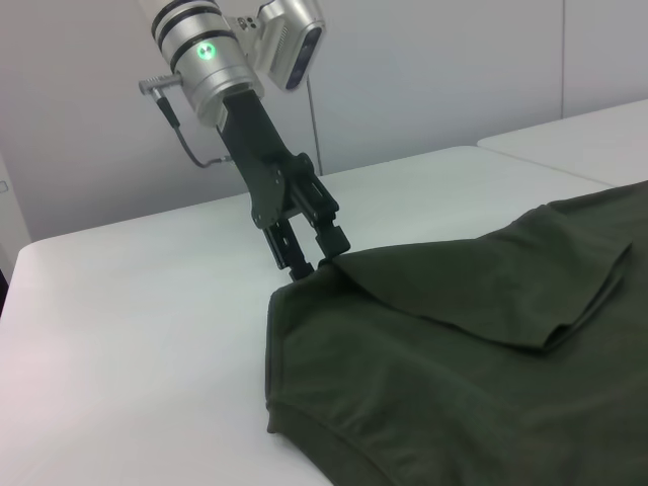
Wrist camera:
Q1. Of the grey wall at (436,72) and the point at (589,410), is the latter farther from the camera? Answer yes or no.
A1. No

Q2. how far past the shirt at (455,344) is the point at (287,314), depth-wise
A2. Something like 2.4in.

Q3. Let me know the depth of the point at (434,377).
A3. That's 14.0in.

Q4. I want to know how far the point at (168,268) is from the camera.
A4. 23.6in, roughly.

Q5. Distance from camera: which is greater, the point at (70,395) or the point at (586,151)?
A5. The point at (586,151) is more distant.

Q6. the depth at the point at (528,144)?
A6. 33.1in from the camera.

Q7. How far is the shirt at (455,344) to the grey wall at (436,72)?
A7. 23.0in or so.

